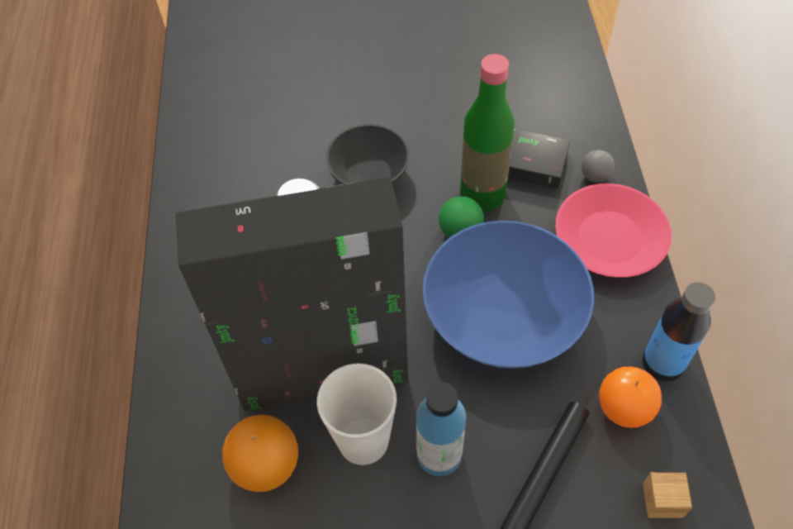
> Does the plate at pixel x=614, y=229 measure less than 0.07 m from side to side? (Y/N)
N
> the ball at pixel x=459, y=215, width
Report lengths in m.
0.053
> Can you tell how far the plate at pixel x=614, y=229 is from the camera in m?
1.066
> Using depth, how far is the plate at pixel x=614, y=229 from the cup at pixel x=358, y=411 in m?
0.408
